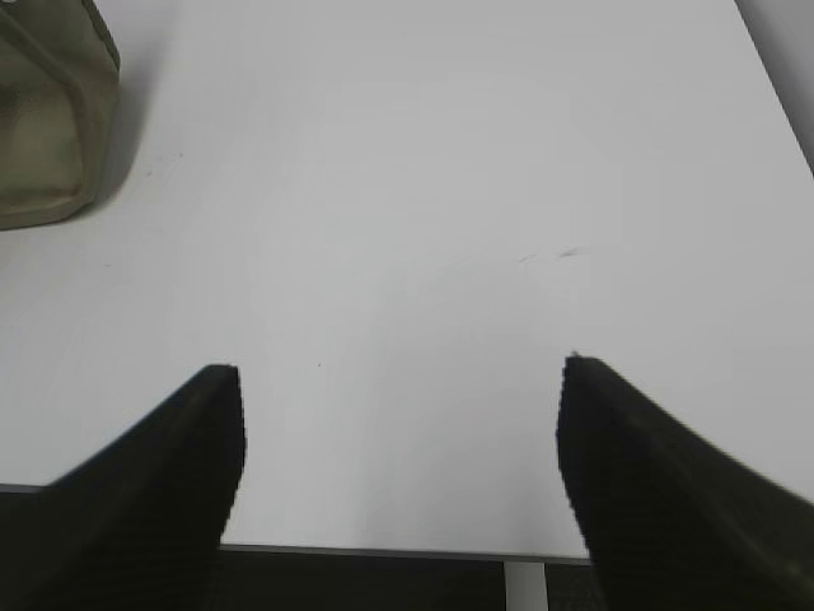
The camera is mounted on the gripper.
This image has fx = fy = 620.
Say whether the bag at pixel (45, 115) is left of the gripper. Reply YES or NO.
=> YES
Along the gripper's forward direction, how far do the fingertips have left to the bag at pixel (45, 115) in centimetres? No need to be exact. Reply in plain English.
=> Roughly 28 centimeters.
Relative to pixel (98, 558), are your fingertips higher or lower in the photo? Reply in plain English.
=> The fingertips are higher in the photo.
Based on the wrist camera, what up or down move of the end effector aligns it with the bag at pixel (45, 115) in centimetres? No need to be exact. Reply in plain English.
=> I'd say 1 centimeter up.
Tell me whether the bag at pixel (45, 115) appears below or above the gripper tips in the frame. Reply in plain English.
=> The bag at pixel (45, 115) appears above the gripper tips in the frame.
